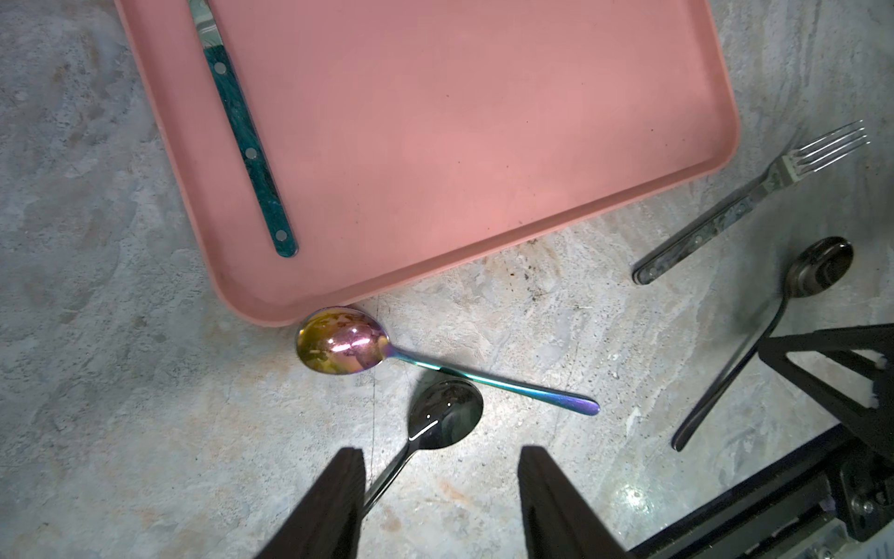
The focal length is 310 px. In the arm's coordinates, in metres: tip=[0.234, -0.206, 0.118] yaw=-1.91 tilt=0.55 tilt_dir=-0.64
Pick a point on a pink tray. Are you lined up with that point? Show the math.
Pink tray: at (458, 120)
Where the gripper would land: (412, 374)
Error right in the picture ≈ 0.032 m
Error up in the picture ≈ 0.160 m
Picture right, in the arm's axes = (cos(yaw), sin(yaw)) = (cos(-1.91), sin(-1.91)) = (-0.333, -0.943)
Picture up, in the arm's axes = (-sin(yaw), cos(yaw)) = (0.943, -0.333)
Move = error right * picture right + error up * picture up = 0.032 * (-0.333, -0.943) + 0.160 * (0.943, -0.333) = (0.140, -0.083) m
Target = tip + move = (0.234, -0.206) + (0.140, -0.083) = (0.374, -0.289) m
Length of the move = sqrt(0.140^2 + (-0.083)^2) = 0.163 m
Lined up (within 0.02 m)? 0.163 >= 0.02, so no
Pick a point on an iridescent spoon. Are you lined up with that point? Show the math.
Iridescent spoon: at (342, 346)
Where the gripper would land: (412, 374)
Error right in the picture ≈ -0.041 m
Error up in the picture ≈ 0.022 m
Picture right, in the arm's axes = (cos(yaw), sin(yaw)) = (cos(-1.91), sin(-1.91)) = (-0.333, -0.943)
Picture up, in the arm's axes = (-sin(yaw), cos(yaw)) = (0.943, -0.333)
Move = error right * picture right + error up * picture up = -0.041 * (-0.333, -0.943) + 0.022 * (0.943, -0.333) = (0.034, 0.031) m
Target = tip + move = (0.234, -0.206) + (0.034, 0.031) = (0.268, -0.175) m
Length of the move = sqrt(0.034^2 + 0.031^2) = 0.046 m
Lined up (within 0.02 m)? 0.046 >= 0.02, so no
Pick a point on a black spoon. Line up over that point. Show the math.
Black spoon: at (446, 414)
Where the gripper would land: (412, 374)
Error right in the picture ≈ 0.020 m
Error up in the picture ≈ -0.020 m
Picture right, in the arm's axes = (cos(yaw), sin(yaw)) = (cos(-1.91), sin(-1.91)) = (-0.333, -0.943)
Picture up, in the arm's axes = (-sin(yaw), cos(yaw)) = (0.943, -0.333)
Move = error right * picture right + error up * picture up = 0.020 * (-0.333, -0.943) + (-0.020) * (0.943, -0.333) = (-0.026, -0.012) m
Target = tip + move = (0.234, -0.206) + (-0.026, -0.012) = (0.208, -0.218) m
Length of the move = sqrt((-0.026)^2 + (-0.012)^2) = 0.029 m
Lined up before moving (within 0.02 m)? 0.029 >= 0.02, so no
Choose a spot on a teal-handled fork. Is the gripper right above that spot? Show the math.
Teal-handled fork: at (247, 140)
Where the gripper would land: (412, 374)
Error right in the picture ≈ -0.097 m
Error up in the picture ≈ 0.134 m
Picture right, in the arm's axes = (cos(yaw), sin(yaw)) = (cos(-1.91), sin(-1.91)) = (-0.333, -0.943)
Picture up, in the arm's axes = (-sin(yaw), cos(yaw)) = (0.943, -0.333)
Move = error right * picture right + error up * picture up = -0.097 * (-0.333, -0.943) + 0.134 * (0.943, -0.333) = (0.159, 0.047) m
Target = tip + move = (0.234, -0.206) + (0.159, 0.047) = (0.393, -0.159) m
Length of the move = sqrt(0.159^2 + 0.047^2) = 0.166 m
Lined up (within 0.02 m)? 0.166 >= 0.02, so no
